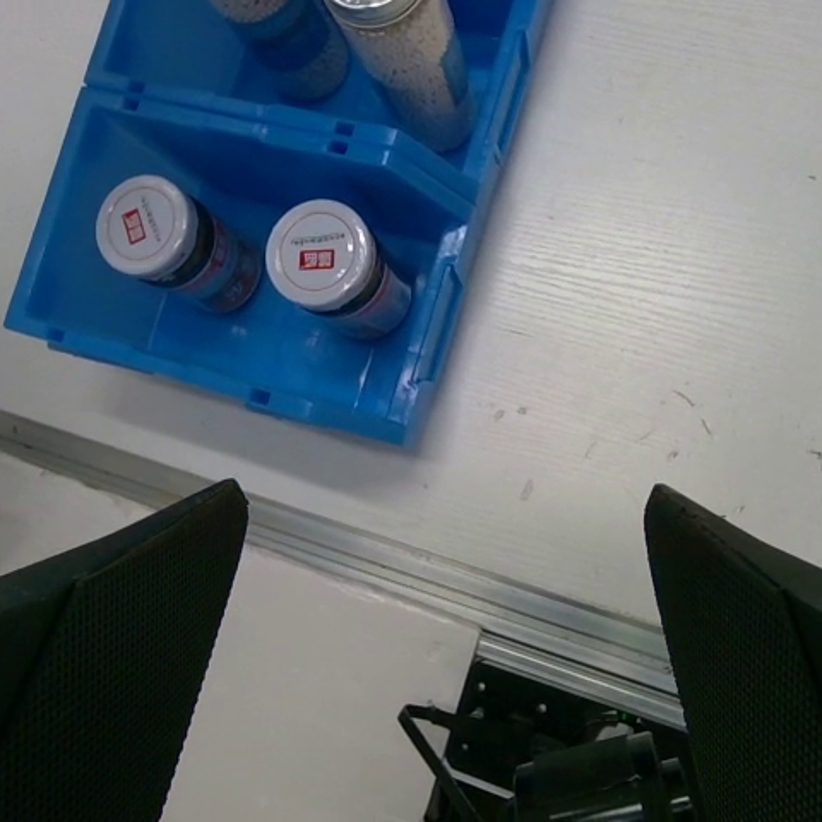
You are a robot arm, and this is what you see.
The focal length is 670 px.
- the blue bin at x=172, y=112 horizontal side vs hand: Left.
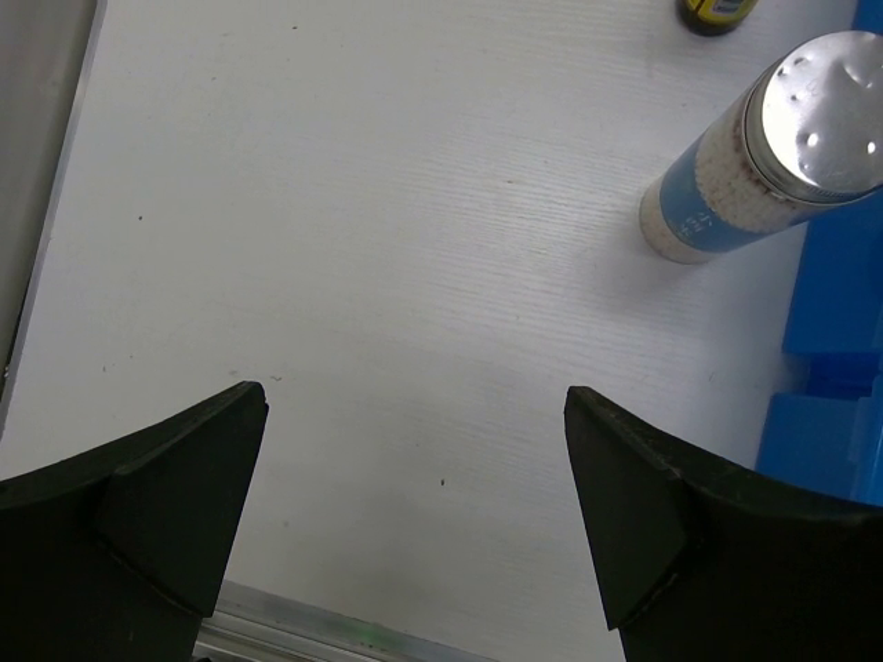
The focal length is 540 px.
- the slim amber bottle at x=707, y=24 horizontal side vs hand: Right.
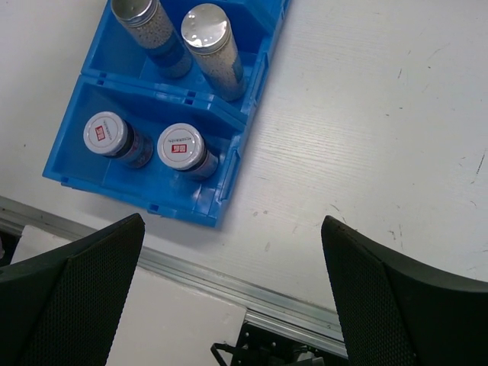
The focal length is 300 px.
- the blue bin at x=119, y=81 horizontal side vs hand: Left.
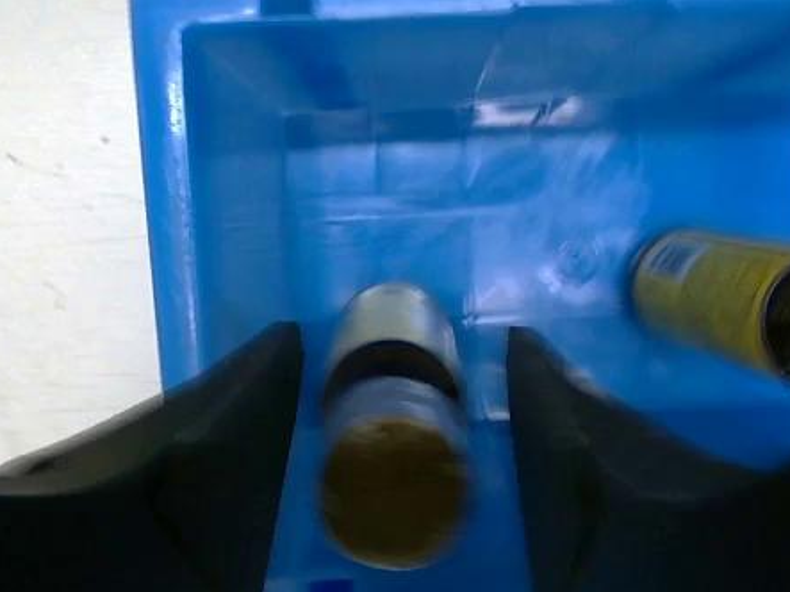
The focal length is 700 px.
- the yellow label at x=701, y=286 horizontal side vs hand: Right.
